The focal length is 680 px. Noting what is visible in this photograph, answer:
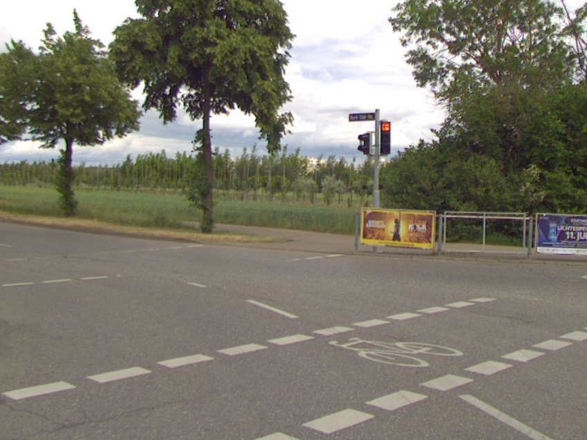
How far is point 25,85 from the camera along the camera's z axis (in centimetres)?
2861

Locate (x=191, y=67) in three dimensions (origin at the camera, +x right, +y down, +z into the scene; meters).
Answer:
(-3.64, -5.23, 24.24)

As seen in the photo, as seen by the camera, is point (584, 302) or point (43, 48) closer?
point (584, 302)

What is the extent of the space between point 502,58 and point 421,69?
6.07 metres

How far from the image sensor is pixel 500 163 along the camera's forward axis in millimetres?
23541

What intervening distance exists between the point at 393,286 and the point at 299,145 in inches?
2538

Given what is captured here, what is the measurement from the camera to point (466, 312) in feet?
29.0

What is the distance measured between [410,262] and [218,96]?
10.9 meters

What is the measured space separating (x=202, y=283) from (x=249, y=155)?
64.9 metres

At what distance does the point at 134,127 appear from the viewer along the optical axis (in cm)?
3008

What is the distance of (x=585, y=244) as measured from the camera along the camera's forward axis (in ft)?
52.5

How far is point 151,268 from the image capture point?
44.8ft

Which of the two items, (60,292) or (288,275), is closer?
(60,292)

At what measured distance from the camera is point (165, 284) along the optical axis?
446 inches

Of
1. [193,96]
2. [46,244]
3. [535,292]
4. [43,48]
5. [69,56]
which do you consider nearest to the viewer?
[535,292]

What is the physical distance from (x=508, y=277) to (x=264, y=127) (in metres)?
10.7

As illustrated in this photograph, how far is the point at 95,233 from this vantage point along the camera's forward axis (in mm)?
23019

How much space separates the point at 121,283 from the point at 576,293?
734 cm

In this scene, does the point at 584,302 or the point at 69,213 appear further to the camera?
the point at 69,213

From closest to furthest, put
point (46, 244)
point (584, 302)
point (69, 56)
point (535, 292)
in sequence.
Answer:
point (584, 302) < point (535, 292) < point (46, 244) < point (69, 56)

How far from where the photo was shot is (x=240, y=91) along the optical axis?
21.8 m

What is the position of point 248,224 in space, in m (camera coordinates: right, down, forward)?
(-1.89, 0.19, 28.74)

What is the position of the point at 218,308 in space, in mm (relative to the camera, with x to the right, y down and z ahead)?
(-997, 1125, 9037)
